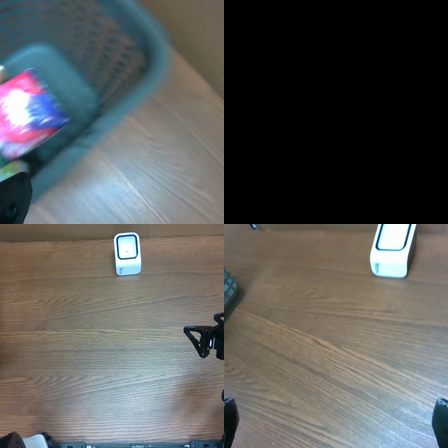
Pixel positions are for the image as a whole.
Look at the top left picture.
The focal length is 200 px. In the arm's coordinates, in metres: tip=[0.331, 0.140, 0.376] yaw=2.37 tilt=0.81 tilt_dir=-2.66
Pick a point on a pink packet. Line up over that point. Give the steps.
Pink packet: pixel (18, 115)
Where the gripper would land: (77, 176)
Offset right in the picture ≈ -0.117 m
Offset up in the picture ≈ 0.103 m
Picture right, in the arm's axes = (cos(yaw), sin(yaw)) = (cos(2.37), sin(2.37)) = (-0.717, 0.697)
Picture up, in the arm's axes = (-sin(yaw), cos(yaw)) = (-0.697, -0.717)
Move = offset right · picture right + offset up · picture up = -0.117 · (-0.717, 0.697) + 0.103 · (-0.697, -0.717) = (0.012, -0.155) m
New position = tip + move = (0.331, 0.140) + (0.012, -0.155) = (0.343, -0.015) m
Length of the move = √(0.012² + (-0.155)²) = 0.155 m
Lined up already (within 0.02 m)? 0.155 ≥ 0.02, so no
